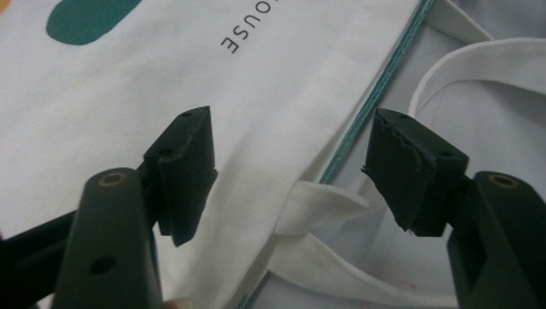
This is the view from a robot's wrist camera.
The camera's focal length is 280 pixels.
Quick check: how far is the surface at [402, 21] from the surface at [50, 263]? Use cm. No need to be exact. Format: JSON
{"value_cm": 17}
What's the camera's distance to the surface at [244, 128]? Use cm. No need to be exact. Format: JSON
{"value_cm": 14}
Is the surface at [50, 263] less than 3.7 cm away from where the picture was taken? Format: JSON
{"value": false}
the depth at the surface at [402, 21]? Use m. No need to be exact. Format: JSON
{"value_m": 0.14}
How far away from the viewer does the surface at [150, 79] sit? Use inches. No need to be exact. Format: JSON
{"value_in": 6}
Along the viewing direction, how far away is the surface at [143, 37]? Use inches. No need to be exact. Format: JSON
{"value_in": 6}
